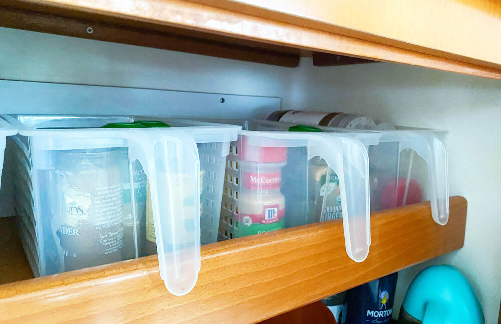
[request] Give me the width of the plastic bin handle at pixel <173, 202>, please.
[reply] 3.5 centimeters.
[request] The plastic bin handle at pixel <173, 202> length?
[reply] 12.4 centimeters.
[request] 2 centimeters of clearance, enough for the mccormick spice jar at pixel <261, 190>? Write 1 for yes and 0 for no.
[reply] 0
